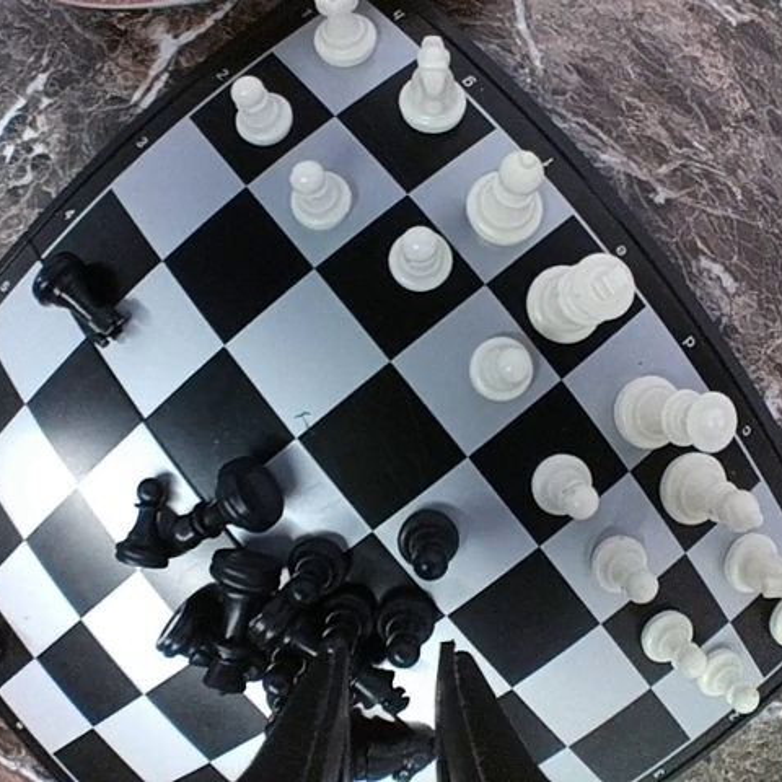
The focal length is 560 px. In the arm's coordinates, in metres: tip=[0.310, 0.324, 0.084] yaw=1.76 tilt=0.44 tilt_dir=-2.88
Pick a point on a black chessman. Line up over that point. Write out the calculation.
Black chessman: pixel (59, 285)
Where the gripper would land: (399, 586)
Offset right in the picture ≈ -0.091 m
Offset up in the picture ≈ 0.082 m
Picture right, in the arm's axes = (cos(yaw), sin(yaw)) = (cos(1.76), sin(1.76)) = (-0.188, 0.982)
Picture up, in the arm's axes = (-sin(yaw), cos(yaw)) = (-0.982, -0.188)
Move = offset right × picture right + offset up × picture up = -0.091 × (-0.188, 0.982) + 0.082 × (-0.982, -0.188) = (-0.063, -0.105) m
Goal = tip + move = (0.310, 0.324) + (-0.063, -0.105) = (0.247, 0.219) m
Distance to move = √((-0.063)² + (-0.105)²) = 0.122 m
Lined up before moving (within 0.02 m)? 0.122 ≥ 0.02, so no
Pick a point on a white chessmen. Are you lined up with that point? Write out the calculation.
White chessmen: pixel (645, 395)
Where the gripper would land: (399, 586)
Offset right in the picture ≈ 0.063 m
Offset up in the picture ≈ 0.051 m
Picture right, in the arm's axes = (cos(yaw), sin(yaw)) = (cos(1.76), sin(1.76)) = (-0.188, 0.982)
Picture up, in the arm's axes = (-sin(yaw), cos(yaw)) = (-0.982, -0.188)
Move = offset right × picture right + offset up × picture up = 0.063 × (-0.188, 0.982) + 0.051 × (-0.982, -0.188) = (-0.062, 0.052) m
Goal = tip + move = (0.310, 0.324) + (-0.062, 0.052) = (0.248, 0.376) m
Distance to move = √((-0.062)² + 0.052²) = 0.081 m
Lined up (within 0.02 m)? 0.081 ≥ 0.02, so no
